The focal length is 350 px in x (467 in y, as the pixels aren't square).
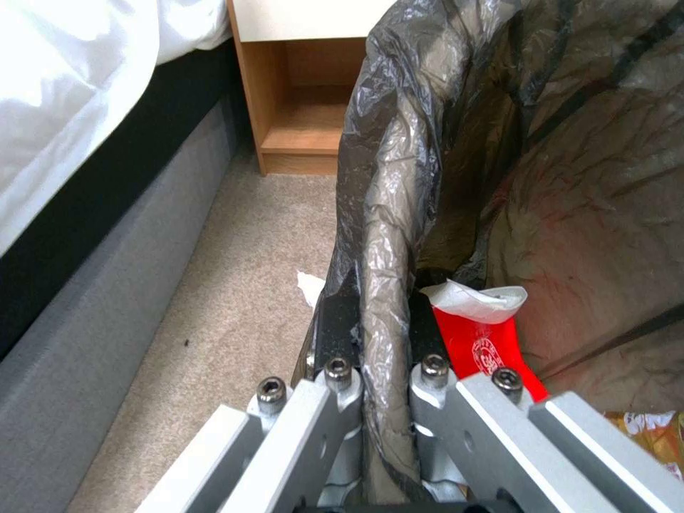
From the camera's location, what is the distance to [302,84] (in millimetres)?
1191

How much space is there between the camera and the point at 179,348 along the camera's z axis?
2.265ft

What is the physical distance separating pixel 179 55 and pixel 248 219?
32.4 cm

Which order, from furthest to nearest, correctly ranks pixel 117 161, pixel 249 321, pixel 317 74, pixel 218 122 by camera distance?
pixel 317 74 > pixel 218 122 > pixel 249 321 > pixel 117 161

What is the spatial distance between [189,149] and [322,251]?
1.161 feet

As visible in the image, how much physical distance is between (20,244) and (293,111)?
768 millimetres

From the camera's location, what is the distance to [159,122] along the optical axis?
671mm

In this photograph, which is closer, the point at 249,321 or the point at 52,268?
the point at 52,268

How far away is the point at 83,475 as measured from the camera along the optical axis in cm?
55.7

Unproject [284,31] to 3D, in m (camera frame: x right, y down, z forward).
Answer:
(-0.115, -0.345, 0.707)

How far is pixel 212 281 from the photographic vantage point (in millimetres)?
787

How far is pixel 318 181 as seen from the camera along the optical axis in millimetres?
974

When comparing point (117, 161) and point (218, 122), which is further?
point (218, 122)

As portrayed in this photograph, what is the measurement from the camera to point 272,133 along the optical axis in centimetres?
102.2

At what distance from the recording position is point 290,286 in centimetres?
76.1

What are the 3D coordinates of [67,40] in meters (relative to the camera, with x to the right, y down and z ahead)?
(-0.346, -0.206, 0.438)

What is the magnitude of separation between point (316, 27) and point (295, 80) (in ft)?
1.870

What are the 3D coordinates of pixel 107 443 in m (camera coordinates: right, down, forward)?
(-0.399, 0.238, 0.591)

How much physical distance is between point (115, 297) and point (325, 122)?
66.0 centimetres

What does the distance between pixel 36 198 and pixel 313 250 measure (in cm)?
49.6

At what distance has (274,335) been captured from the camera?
691 mm

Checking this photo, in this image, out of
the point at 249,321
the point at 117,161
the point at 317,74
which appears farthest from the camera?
the point at 317,74

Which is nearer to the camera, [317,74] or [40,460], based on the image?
[40,460]
